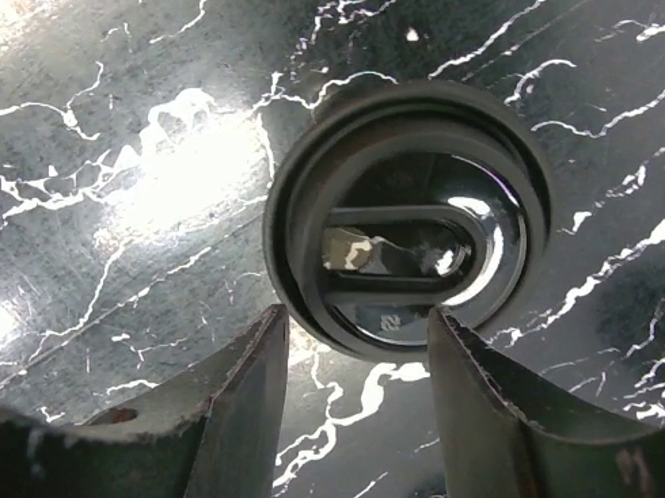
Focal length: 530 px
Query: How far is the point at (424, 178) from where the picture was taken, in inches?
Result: ~5.4 inches
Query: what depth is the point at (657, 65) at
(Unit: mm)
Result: ~233 millimeters
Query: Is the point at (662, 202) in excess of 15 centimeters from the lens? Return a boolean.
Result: true
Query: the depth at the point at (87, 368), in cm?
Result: ~28.2 centimeters
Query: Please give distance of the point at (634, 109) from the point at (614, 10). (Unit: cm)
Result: ~4.7 centimeters
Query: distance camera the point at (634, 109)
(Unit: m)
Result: ~0.241 meters
